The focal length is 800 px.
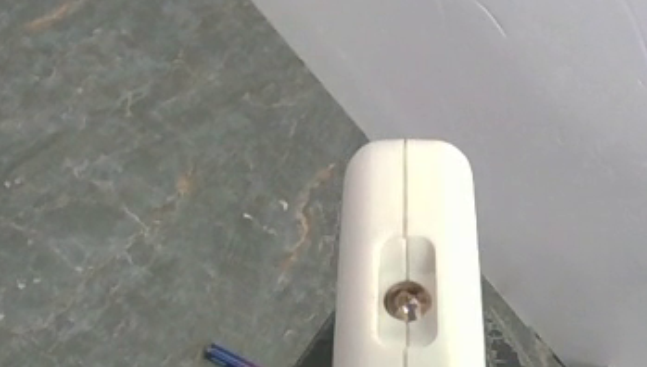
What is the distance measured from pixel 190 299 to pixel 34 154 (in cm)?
14.3

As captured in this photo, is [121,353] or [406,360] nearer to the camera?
[406,360]

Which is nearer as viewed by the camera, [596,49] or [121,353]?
[121,353]

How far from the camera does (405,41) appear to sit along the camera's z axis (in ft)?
2.878

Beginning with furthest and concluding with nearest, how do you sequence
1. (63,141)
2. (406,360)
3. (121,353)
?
(63,141) > (121,353) > (406,360)

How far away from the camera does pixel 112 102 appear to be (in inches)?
25.59

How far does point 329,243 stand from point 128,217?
0.604 feet

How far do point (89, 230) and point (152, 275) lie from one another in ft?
0.166

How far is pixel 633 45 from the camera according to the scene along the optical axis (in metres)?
0.750

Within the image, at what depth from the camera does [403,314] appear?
8.9 cm

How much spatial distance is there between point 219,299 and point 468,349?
509 mm

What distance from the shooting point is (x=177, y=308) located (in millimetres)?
556

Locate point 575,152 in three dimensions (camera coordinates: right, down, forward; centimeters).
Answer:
(26.1, -3.2, 80.3)

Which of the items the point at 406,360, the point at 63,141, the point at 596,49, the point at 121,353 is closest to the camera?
the point at 406,360

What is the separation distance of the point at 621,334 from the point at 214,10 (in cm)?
54.4

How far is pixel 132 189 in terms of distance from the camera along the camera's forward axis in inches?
23.80

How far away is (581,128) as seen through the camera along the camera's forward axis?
2.607 ft

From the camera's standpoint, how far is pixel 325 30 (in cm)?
90.6

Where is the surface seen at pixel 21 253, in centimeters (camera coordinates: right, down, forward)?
(-18.2, 4.3, 51.3)

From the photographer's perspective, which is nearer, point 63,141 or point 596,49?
point 63,141

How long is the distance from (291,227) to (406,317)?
59.6 centimetres

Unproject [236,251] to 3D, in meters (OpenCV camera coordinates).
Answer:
(-0.065, 0.053, 0.627)

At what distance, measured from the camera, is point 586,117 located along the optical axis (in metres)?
0.789
